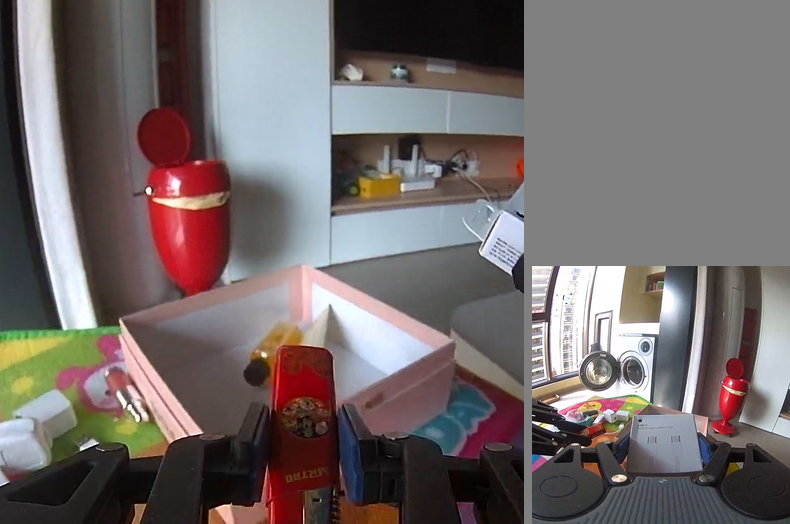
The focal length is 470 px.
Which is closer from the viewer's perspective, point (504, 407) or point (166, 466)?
point (166, 466)

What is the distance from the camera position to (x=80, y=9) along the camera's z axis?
1194 mm

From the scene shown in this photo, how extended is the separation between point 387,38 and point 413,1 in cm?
22.8

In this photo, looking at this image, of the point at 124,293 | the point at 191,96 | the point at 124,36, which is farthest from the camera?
the point at 191,96

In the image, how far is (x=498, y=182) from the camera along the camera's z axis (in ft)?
7.726

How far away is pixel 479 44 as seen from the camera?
1.878 metres

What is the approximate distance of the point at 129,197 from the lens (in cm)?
145.5

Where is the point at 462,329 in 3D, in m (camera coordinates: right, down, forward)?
(0.326, 0.107, 0.710)

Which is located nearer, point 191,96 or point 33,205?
point 33,205

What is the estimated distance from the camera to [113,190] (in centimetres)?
142.9

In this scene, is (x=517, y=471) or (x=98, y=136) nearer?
(x=517, y=471)

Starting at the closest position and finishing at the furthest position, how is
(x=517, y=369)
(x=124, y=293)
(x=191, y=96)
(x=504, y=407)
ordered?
(x=504, y=407) → (x=517, y=369) → (x=124, y=293) → (x=191, y=96)

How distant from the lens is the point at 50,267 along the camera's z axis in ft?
3.951

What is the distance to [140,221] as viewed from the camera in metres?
1.493

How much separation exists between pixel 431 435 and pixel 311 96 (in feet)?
5.160

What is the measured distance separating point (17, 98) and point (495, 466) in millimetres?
1261

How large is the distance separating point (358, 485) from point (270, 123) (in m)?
1.707

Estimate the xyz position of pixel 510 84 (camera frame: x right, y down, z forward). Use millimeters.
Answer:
(1273, -961, 2097)

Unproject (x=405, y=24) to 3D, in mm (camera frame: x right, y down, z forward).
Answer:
(588, -1031, 1759)

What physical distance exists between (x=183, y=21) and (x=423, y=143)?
1.321m

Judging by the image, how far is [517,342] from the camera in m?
0.651

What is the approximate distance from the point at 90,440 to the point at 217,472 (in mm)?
294

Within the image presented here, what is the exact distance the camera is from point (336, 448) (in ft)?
0.414
